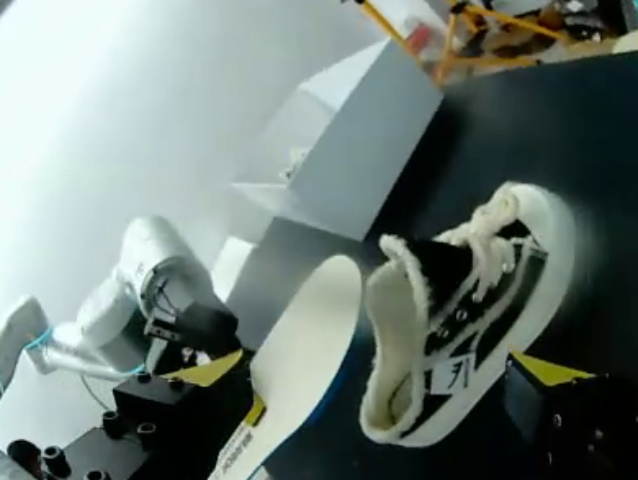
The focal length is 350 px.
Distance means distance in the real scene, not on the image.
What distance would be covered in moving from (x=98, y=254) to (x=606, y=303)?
64.99 inches

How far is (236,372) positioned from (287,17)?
1886mm

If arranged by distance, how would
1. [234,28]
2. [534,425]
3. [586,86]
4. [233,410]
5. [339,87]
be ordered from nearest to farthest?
[534,425]
[233,410]
[586,86]
[339,87]
[234,28]

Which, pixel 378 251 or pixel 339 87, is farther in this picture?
pixel 339 87

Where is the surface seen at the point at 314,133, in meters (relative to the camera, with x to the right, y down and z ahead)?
(-0.015, -0.260, 0.824)

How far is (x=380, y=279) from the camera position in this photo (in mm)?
270

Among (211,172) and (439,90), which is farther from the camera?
(211,172)

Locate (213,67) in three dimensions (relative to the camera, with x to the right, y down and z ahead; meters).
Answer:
(-0.527, -0.794, 1.438)

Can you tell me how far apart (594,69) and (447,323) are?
37.4 centimetres

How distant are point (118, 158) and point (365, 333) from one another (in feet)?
4.593

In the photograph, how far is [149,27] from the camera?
1255 millimetres

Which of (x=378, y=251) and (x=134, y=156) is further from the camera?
(x=134, y=156)

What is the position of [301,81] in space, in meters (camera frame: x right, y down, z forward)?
(-0.113, -0.815, 1.661)

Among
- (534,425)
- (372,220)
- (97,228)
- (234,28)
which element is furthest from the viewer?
(234,28)

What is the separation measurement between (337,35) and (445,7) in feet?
2.701

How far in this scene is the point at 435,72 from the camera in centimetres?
173.1

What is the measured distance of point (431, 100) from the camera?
0.509 m

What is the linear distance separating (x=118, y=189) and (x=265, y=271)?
3.379ft

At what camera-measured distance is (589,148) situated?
261 millimetres

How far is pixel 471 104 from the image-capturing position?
45.2cm

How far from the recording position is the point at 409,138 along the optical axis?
50.3 cm

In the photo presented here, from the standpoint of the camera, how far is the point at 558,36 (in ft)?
4.097

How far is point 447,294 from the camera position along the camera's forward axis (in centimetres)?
20.9
